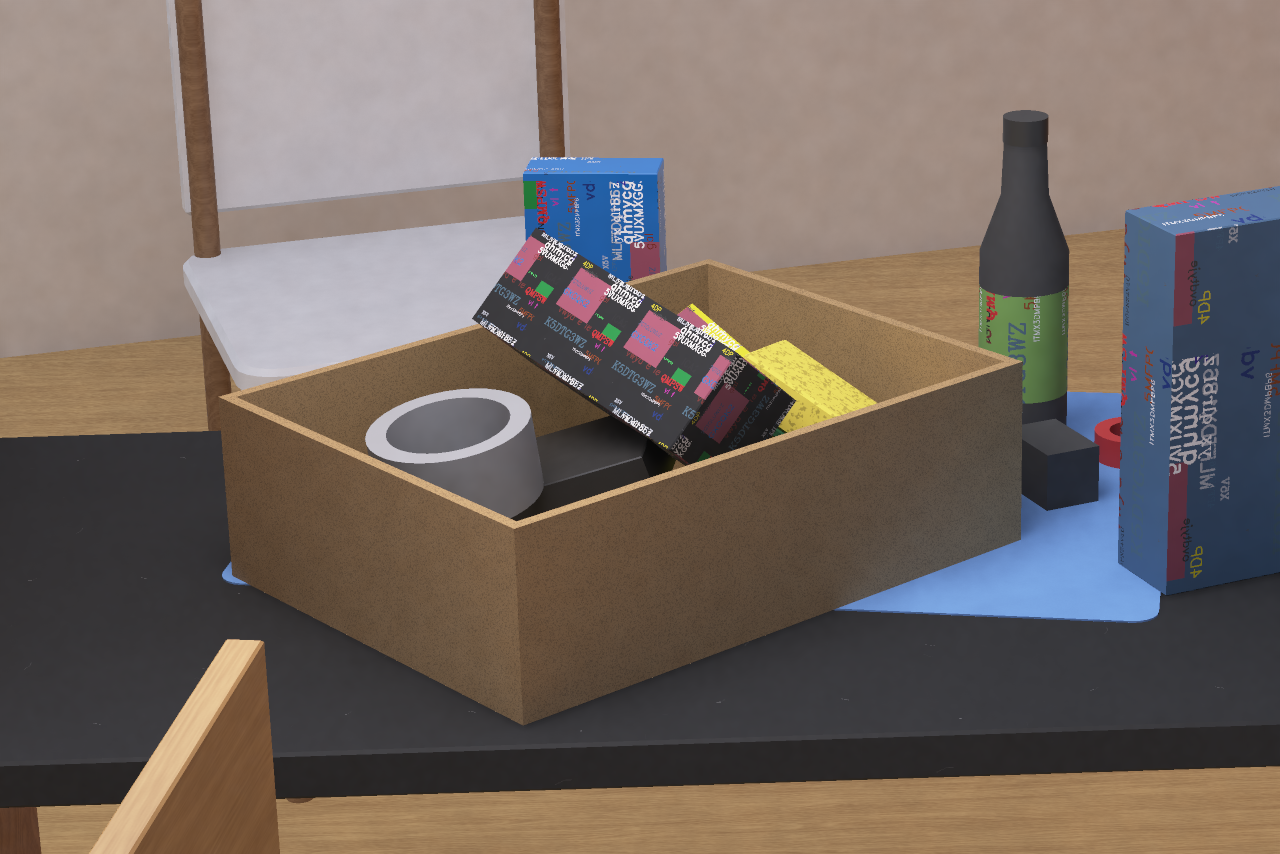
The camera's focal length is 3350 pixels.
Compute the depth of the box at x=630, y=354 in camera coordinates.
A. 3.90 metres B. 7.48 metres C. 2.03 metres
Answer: C
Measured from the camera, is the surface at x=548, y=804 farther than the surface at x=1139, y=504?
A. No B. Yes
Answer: B
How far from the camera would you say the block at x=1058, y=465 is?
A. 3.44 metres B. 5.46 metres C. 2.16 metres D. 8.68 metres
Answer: C
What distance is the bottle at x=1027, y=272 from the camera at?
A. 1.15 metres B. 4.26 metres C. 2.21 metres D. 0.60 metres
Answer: C
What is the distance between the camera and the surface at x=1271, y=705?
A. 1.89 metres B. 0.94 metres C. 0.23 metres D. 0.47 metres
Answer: A
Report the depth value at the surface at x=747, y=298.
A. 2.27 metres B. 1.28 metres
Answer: A
